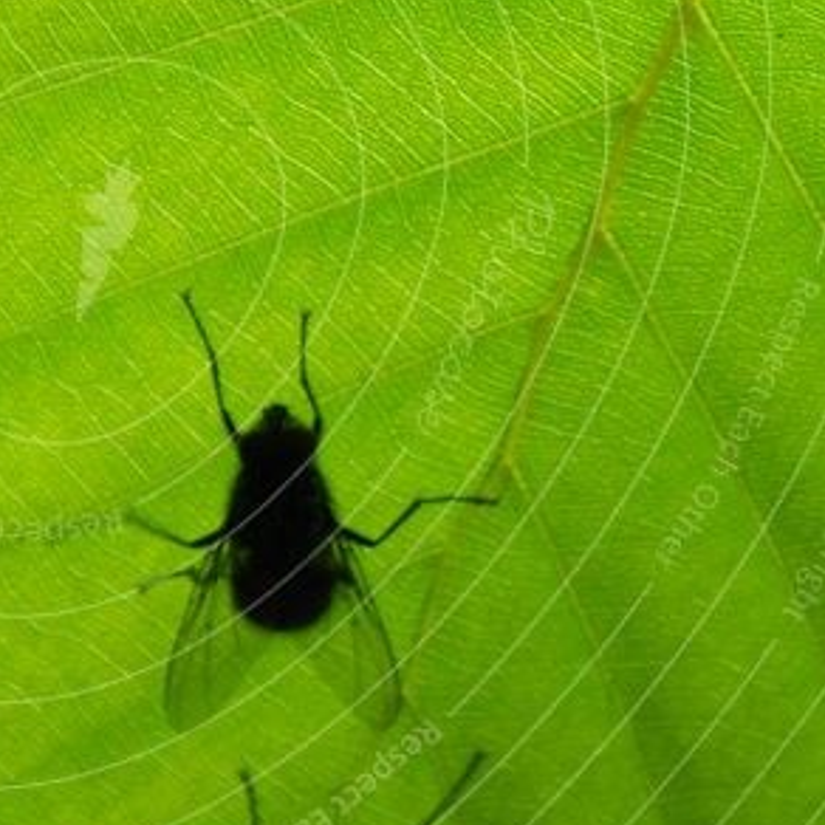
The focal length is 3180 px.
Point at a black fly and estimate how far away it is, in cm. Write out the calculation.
Pixel: (281, 560)
Endpoints: (213, 713), (303, 312)
Size in pixels = sqrt((303 - 213)**2 + (713 - 312)**2) = 411 px
True size ~ 1.2 cm
Depth = focal length * true size / size in pixels = 3180 * 1.2 / 411 = 9.3 cm
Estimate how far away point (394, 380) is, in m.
0.09
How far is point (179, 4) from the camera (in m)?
0.09
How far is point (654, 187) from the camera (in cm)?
9.0
